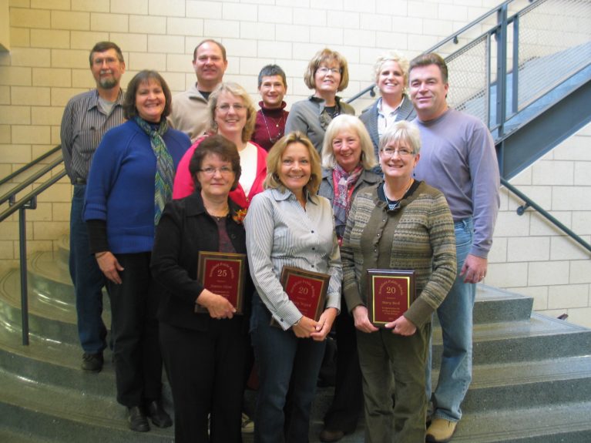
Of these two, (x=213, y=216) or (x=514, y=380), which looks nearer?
(x=213, y=216)

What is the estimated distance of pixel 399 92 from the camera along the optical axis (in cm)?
283

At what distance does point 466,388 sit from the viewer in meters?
2.49

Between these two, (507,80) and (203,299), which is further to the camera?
(507,80)

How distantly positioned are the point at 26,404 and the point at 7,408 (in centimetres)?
12

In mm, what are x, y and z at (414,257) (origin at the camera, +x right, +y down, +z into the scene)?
(464, 142, 2082)

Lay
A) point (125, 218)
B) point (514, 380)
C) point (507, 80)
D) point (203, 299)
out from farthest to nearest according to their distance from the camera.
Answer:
point (507, 80)
point (514, 380)
point (125, 218)
point (203, 299)

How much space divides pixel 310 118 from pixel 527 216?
2541mm

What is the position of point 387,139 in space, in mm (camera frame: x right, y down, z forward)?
(366, -324, 2109)

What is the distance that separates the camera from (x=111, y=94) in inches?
113

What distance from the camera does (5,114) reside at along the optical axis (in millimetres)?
4637

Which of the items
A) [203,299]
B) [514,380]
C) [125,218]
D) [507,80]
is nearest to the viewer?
[203,299]

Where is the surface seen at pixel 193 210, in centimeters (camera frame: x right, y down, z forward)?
(-39, -4, 205)

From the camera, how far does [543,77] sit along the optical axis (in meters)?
4.25

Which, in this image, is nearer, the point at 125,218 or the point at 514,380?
the point at 125,218

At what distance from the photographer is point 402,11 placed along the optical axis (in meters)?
5.35

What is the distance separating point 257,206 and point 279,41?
3.45m

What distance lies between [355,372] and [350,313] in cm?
33

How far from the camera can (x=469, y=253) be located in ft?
7.73

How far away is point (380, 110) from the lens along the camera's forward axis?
2.89 metres

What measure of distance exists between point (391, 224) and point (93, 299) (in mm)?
1672

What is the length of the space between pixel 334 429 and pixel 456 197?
3.96ft

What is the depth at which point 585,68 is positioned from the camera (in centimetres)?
439
